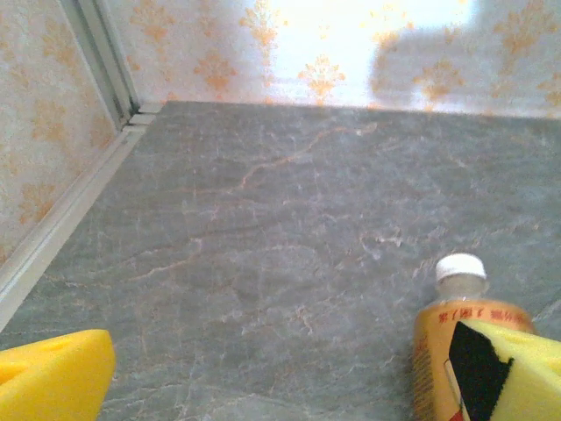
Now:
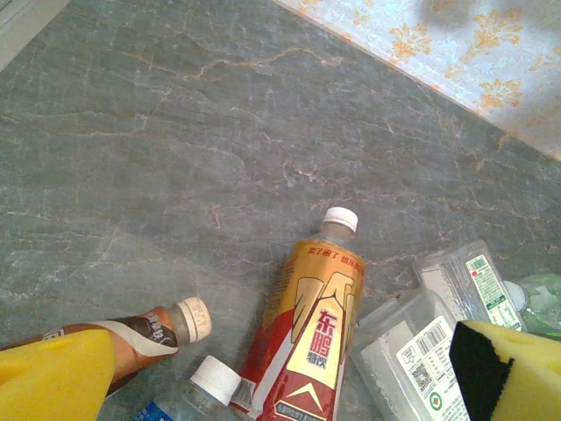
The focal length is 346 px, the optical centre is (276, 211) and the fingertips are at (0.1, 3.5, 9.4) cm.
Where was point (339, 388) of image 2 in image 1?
out of view
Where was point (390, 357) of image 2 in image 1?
out of view
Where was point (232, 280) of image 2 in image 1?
[352, 397]
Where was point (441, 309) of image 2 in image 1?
out of view
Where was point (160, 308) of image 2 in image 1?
out of view
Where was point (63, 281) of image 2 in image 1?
out of view
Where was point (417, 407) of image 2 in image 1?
out of view
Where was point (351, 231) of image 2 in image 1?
[480, 279]
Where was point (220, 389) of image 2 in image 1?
out of view
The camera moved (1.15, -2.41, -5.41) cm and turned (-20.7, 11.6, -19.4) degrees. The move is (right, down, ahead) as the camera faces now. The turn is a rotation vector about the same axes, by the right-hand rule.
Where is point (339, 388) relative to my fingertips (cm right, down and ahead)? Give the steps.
Same point in image 1: out of view, so can't triangulate
Depth ≈ 23.8 cm
Right of the camera = (x − centre x) × depth ÷ focal length = (339 − 276) × 23.8 ÷ 346 = 4.3 cm
Down from the camera = (y − centre y) × depth ÷ focal length = (388 − 211) × 23.8 ÷ 346 = 12.2 cm
Offset = (right, down, depth) − fingertips = (4.3, 12.2, 23.8) − (0.1, 3.5, 9.4) = (4.2, 8.7, 14.4) cm
Between the fingers? no
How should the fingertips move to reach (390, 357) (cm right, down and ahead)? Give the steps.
Same point in image 1: out of view, so can't triangulate
Depth ≈ 26.5 cm
Right of the camera = (x − centre x) × depth ÷ focal length = (390 − 276) × 26.5 ÷ 346 = 8.7 cm
Down from the camera = (y − centre y) × depth ÷ focal length = (357 − 211) × 26.5 ÷ 346 = 11.2 cm
Offset = (right, down, depth) − fingertips = (8.7, 11.2, 26.5) − (0.1, 3.5, 9.4) = (8.6, 7.7, 17.1) cm
Between the fingers? no
